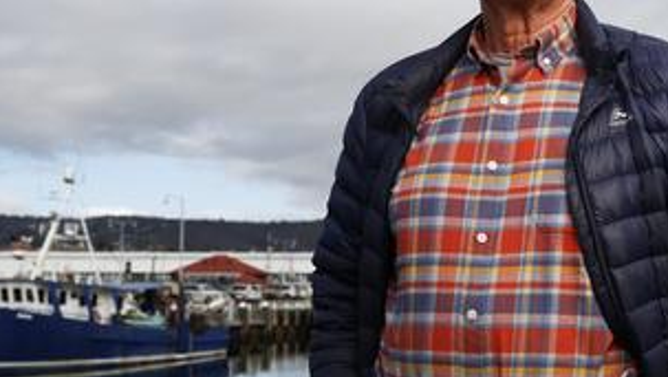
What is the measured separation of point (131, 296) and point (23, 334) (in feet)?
33.5

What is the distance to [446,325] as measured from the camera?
1773 millimetres

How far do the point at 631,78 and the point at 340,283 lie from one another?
0.85 metres

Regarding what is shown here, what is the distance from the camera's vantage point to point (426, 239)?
1.84 metres

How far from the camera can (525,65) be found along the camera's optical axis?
6.28 feet

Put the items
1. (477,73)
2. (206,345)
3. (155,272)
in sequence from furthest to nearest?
1. (155,272)
2. (206,345)
3. (477,73)

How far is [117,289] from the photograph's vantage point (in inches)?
1257

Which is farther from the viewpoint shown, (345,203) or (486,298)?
(345,203)

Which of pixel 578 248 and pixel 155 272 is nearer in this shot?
pixel 578 248

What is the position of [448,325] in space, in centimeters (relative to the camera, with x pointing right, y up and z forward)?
(23, -27, 177)

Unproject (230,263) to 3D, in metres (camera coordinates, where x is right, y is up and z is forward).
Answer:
(-7.87, -5.85, 72.42)

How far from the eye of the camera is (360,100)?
2.28m

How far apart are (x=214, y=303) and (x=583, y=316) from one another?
46.0 metres

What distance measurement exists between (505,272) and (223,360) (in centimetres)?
3411

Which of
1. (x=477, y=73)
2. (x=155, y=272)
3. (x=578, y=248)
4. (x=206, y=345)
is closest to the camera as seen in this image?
(x=578, y=248)

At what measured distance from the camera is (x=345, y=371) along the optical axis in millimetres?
2080

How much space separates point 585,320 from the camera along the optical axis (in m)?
1.66

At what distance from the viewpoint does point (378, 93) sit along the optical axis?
7.07 feet

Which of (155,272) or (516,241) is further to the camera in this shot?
(155,272)

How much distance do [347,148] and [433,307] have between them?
61cm

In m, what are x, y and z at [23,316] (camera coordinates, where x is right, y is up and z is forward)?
(-8.14, -3.41, 25.62)

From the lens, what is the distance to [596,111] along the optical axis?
1760 mm

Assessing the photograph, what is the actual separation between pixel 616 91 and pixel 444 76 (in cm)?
45
